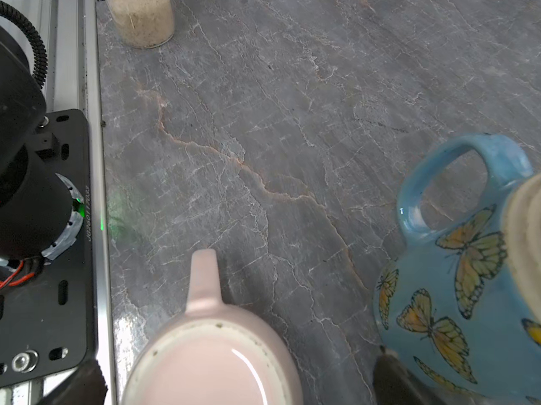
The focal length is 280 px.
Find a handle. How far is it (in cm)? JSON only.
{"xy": [504, 158], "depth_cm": 13.3}
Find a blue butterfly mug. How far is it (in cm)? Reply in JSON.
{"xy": [501, 301], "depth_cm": 10.3}
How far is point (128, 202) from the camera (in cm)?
23.0
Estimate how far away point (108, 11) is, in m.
0.330
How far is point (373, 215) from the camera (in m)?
0.229
